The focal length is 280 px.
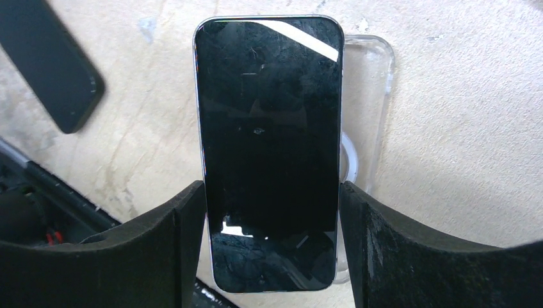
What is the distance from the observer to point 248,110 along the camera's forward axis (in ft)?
0.438

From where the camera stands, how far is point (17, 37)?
0.242 m

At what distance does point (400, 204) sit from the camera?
6.46 inches

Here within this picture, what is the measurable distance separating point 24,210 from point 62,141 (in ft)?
0.252

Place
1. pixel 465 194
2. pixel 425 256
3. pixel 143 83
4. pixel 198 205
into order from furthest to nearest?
pixel 143 83
pixel 465 194
pixel 198 205
pixel 425 256

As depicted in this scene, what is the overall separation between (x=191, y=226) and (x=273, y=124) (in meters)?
0.059

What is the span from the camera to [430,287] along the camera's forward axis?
62mm

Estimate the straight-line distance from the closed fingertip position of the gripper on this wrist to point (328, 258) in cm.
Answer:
5.0

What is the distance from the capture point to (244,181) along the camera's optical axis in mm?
142

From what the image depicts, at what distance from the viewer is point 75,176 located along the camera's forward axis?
276 mm

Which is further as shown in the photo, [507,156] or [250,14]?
[250,14]

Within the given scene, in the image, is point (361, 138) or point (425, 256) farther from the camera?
point (361, 138)

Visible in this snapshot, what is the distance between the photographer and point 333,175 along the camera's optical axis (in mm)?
141

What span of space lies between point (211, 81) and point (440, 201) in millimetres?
139

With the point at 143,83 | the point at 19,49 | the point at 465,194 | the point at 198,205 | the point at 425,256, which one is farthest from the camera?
the point at 19,49

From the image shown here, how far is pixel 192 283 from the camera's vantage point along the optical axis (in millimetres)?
120

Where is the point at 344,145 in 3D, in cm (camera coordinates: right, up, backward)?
(4.1, 0.8, -16.6)

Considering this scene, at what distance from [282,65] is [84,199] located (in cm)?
26.3

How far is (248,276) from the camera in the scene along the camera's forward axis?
15.5 centimetres

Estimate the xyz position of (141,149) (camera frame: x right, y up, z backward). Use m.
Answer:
(-0.114, 0.007, -0.232)

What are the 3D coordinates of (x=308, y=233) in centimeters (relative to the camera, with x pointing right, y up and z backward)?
(1.7, -4.0, -14.9)

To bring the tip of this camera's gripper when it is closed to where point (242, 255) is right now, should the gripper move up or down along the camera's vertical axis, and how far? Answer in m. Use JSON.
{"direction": "down", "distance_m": 0.038}

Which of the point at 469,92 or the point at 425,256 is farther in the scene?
the point at 469,92

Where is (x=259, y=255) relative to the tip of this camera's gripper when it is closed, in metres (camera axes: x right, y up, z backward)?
(-0.008, -0.037, -0.002)

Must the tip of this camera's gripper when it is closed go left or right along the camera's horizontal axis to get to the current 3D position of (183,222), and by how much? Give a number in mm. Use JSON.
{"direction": "left", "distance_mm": 34}

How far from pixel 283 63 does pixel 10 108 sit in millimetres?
325

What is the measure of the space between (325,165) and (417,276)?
0.255 feet
